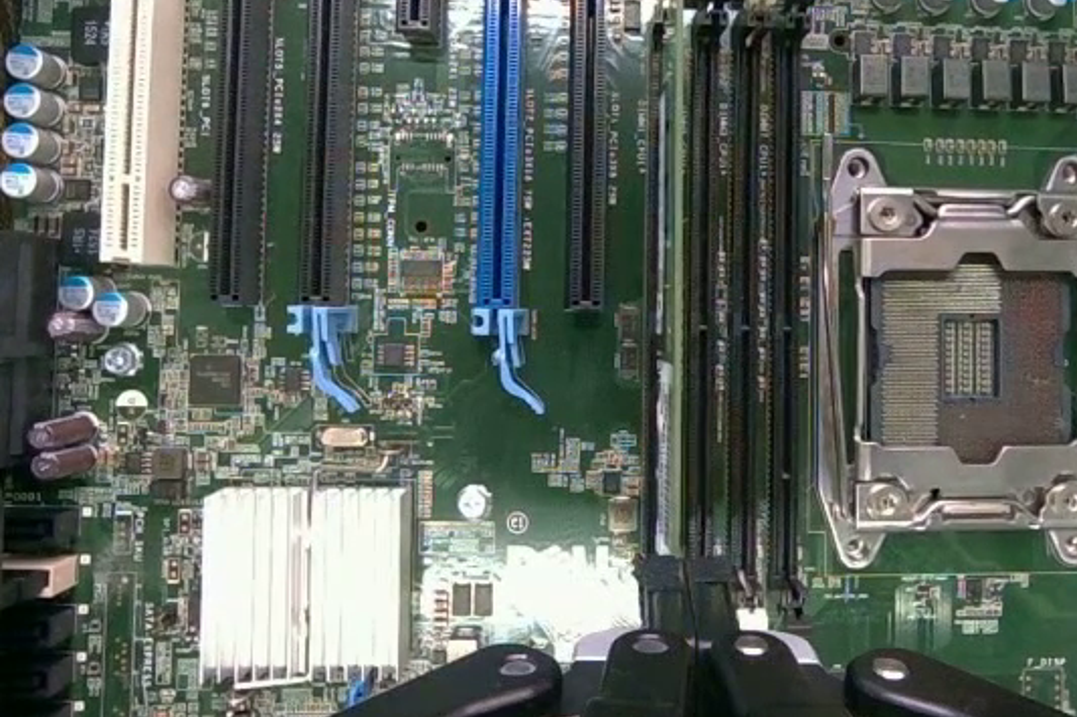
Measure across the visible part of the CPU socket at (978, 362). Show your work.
Real size ~ 8.4 cm
Edges: (978, 190), (978, 530)
Size in the image = 530 - 190 = 340 px
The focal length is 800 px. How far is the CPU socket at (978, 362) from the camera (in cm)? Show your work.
Distance from the camera = focal length * real size / size in the image = 800 * 8.4 / 340 = 19.8 cm
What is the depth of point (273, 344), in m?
0.191
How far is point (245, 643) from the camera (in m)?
0.178
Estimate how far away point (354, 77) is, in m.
0.195
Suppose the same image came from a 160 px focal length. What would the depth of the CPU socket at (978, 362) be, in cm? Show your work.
Distance from the camera = focal length * real size / size in the image = 160 * 8.4 / 340 = 4.0 cm
